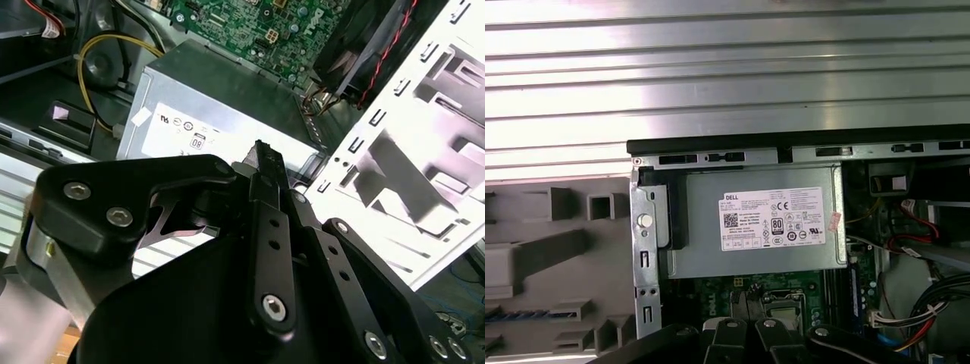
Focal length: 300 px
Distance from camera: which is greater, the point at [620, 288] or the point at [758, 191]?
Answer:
It would be the point at [620, 288].
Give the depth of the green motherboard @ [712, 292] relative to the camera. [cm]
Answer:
Estimated at 35.9 cm.
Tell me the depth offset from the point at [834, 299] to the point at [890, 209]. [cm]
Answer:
-4.8 cm, approximately.
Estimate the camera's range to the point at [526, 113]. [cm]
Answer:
Looks like 37.9 cm.
